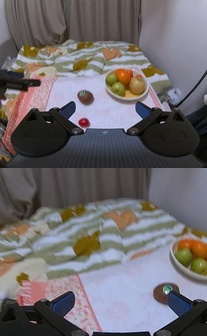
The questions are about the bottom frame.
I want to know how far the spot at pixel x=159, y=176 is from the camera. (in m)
1.153 metres from the camera.

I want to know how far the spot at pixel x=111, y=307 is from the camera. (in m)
0.309 metres from the camera.

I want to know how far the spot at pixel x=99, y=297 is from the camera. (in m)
0.334 metres from the camera.

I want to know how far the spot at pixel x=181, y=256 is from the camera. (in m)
0.358 metres from the camera.

